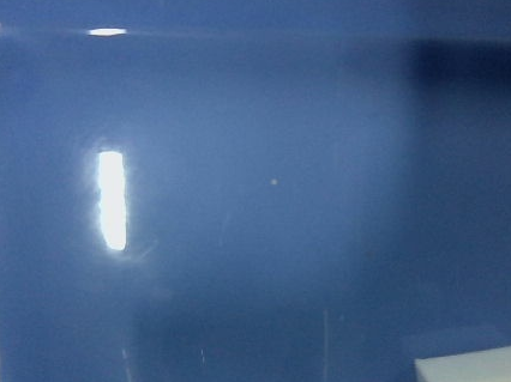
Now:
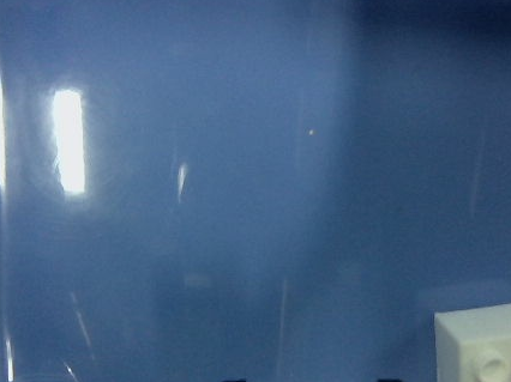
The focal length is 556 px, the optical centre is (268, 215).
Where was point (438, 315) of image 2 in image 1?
[418, 362]
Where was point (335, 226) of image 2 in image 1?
[307, 273]
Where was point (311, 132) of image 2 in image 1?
[274, 181]
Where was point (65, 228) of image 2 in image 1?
[48, 280]
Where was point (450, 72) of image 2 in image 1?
[413, 119]
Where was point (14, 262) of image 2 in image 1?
[2, 314]
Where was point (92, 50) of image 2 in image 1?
[68, 114]
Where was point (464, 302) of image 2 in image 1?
[447, 347]
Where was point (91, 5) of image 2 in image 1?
[66, 73]
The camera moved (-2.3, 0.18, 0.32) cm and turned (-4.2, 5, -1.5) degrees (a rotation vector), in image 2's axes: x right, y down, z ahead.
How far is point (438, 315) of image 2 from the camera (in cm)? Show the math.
Same point in image 1: (418, 362)
Lens distortion: small
With the camera's turn undone = (418, 362) rotated by (4.2, -5, 1.5) degrees = (362, 320)
Disparity in x = 362 − 438 = -76 px
Pixels from centre = 362 − 268 = 94 px
Depth = (focal length × move right − pixels from centre × move ahead) / disparity = (556 × (-2.3) − 94 × 0.32) / (-76) = (-1278.8 − 30.08) / (-76) = -1308.88 / (-76) = 17.2 cm
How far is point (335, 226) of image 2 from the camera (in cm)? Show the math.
Same point in image 1: (307, 273)
Lens distortion: small
With the camera's turn undone = (307, 273) rotated by (4.2, -5, 1.5) degrees = (257, 232)
Disparity in x = 257 − 335 = -78 px
Pixels from centre = 257 − 268 = -11 px
Depth = (focal length × move right − pixels from centre × move ahead) / disparity = (556 × (-2.3) − (-11) × 0.32) / (-78) = (-1278.8 − (-3.52)) / (-78) = -1275.28 / (-78) = 16.3 cm
